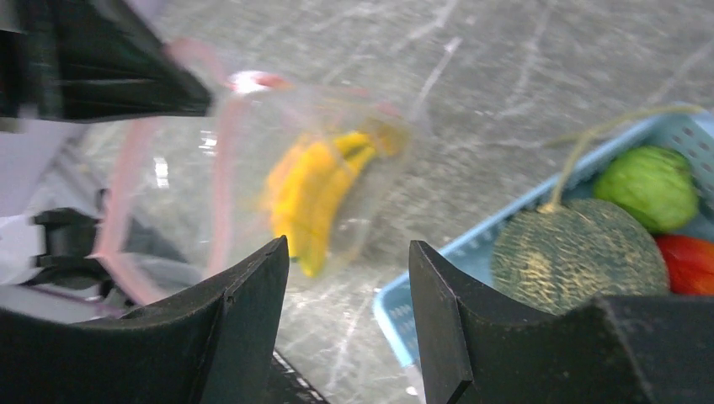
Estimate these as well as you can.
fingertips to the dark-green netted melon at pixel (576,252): 17.5 cm.
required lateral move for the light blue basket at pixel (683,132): Right.
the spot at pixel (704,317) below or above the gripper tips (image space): Below.
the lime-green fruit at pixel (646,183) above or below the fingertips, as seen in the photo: Above.
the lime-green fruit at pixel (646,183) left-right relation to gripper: Right.
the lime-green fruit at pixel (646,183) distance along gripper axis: 10.9 cm.
